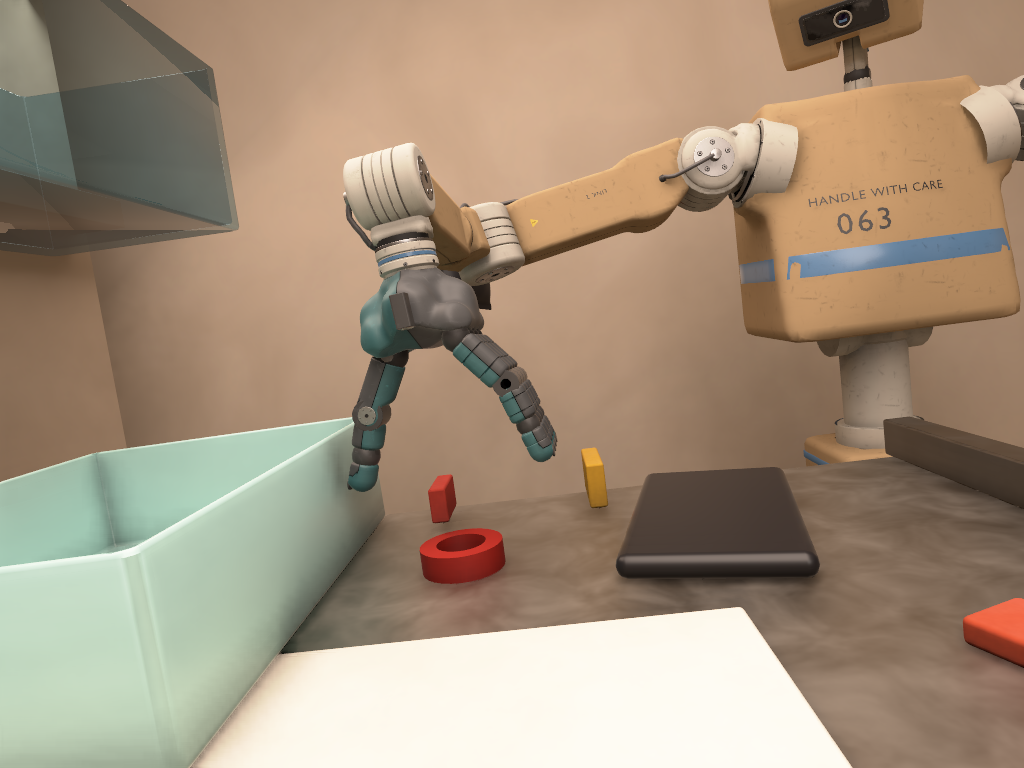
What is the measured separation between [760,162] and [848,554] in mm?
607

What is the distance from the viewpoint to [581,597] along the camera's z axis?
53.5cm

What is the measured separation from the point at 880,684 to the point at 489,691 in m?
0.224

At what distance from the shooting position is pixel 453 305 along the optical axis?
60.2 centimetres

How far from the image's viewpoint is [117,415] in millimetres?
1321

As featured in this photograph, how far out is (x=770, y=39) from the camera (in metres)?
1.532

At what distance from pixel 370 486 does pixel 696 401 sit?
1131mm

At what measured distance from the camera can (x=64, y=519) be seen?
766 mm

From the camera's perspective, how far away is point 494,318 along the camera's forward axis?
1628 millimetres

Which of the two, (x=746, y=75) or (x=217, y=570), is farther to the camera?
(x=746, y=75)

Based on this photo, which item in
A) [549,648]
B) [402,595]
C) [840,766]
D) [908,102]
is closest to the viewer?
[840,766]

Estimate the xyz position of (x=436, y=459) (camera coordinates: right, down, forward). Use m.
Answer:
(-0.191, 0.191, 1.671)

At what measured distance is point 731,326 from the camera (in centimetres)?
160.4

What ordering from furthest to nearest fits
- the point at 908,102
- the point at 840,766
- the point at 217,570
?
the point at 908,102
the point at 217,570
the point at 840,766

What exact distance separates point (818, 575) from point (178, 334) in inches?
62.99

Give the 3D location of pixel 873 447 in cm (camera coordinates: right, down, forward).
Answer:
(55.5, 9.7, 101.7)

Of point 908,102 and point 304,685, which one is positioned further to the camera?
point 908,102

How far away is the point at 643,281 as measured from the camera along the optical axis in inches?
63.09

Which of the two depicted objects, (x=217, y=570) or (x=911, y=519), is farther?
(x=911, y=519)

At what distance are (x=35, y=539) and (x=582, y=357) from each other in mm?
1165

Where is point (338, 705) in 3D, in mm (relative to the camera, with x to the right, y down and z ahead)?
(-108, 200, 412)

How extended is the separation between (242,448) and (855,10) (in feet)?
3.293

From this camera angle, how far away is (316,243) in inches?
64.09
